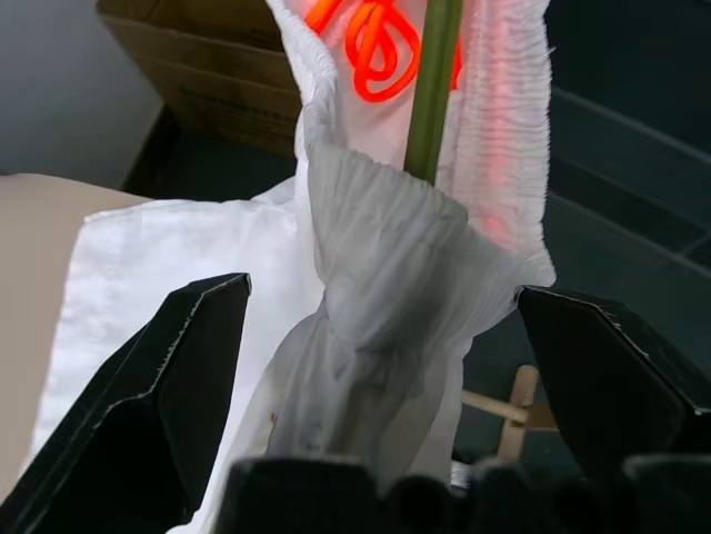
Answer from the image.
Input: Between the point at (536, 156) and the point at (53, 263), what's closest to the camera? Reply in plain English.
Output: I'd say the point at (536, 156).
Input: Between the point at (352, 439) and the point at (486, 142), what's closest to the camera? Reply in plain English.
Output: I'd say the point at (352, 439).
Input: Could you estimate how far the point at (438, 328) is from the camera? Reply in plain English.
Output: It's 0.085 metres away.
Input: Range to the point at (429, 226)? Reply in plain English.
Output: That's 0.077 metres.
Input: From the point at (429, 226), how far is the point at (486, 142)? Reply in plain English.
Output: I get 0.058 metres.
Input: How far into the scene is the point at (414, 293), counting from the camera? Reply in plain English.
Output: Depth: 0.078 metres.
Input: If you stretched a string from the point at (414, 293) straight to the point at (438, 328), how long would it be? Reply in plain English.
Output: Close to 0.011 metres.
